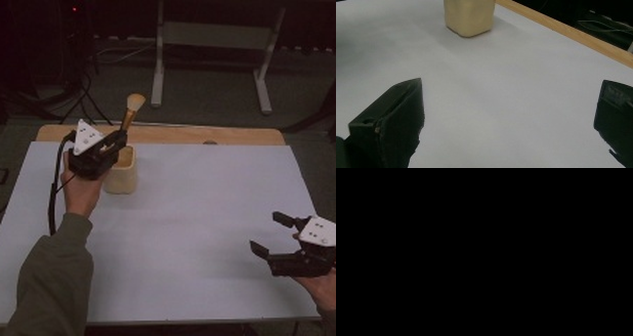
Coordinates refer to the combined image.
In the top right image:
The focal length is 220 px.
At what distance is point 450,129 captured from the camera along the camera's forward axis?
0.920 feet

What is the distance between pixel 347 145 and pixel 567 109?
0.983 feet

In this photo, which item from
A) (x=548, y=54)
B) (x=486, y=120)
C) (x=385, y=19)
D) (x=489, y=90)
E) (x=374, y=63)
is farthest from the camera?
(x=385, y=19)

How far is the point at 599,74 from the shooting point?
38.7 cm

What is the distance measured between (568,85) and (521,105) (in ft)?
0.316

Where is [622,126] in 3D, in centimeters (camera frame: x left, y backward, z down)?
(-5.0, -7.9, 1.5)

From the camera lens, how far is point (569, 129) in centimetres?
29.1

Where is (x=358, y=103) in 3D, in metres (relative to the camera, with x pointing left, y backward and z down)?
(0.172, -0.303, 0.026)

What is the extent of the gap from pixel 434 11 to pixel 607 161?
0.457 m

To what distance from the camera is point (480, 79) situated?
1.169ft

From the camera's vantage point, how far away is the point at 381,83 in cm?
33.4

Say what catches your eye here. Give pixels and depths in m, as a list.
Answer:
- cup (469, 1): 0.391 m

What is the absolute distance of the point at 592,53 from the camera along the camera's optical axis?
17.25 inches

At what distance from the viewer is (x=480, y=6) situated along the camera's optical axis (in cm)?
41.1

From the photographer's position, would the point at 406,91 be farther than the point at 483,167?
No

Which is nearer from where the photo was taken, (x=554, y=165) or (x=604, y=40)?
(x=554, y=165)

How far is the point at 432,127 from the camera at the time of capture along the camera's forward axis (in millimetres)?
281

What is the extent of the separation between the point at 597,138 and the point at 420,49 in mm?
319
